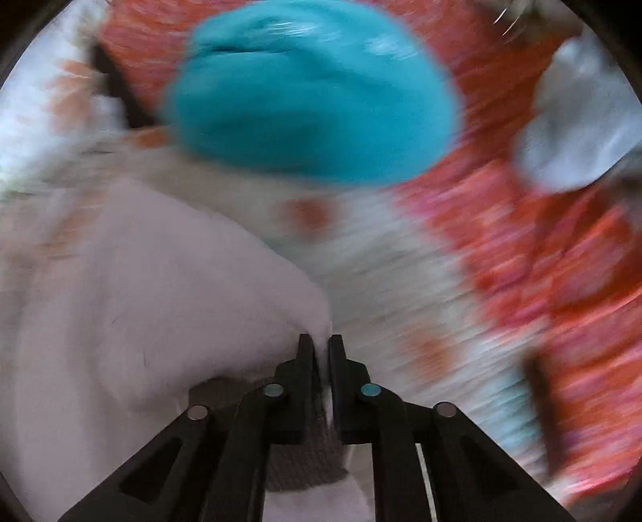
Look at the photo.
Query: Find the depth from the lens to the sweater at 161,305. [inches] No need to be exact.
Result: 5
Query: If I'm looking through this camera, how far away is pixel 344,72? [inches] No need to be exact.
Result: 7
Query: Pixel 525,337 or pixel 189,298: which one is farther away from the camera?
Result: pixel 525,337
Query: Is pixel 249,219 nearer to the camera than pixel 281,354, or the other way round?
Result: pixel 281,354
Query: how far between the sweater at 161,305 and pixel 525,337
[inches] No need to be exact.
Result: 13
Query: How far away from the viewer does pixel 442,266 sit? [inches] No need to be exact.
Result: 9
